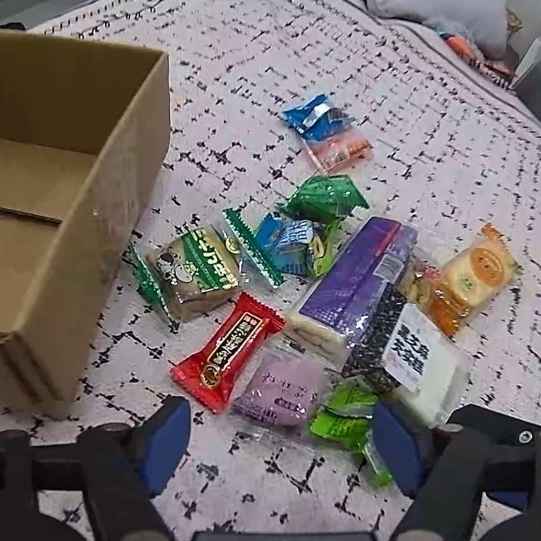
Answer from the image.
- Should I advise someone starting from the green packet at 324,199 to search to the right in the image for the red packet at 209,373?
= no
- A scan reads the image's pixels row by row starting from the top. Which does it reach first, the green packet at 324,199 or the red packet at 209,373?
= the green packet
- Looking through the camera, which side of the green packet at 324,199 does the red packet at 209,373 not sit on, left or right?
= right
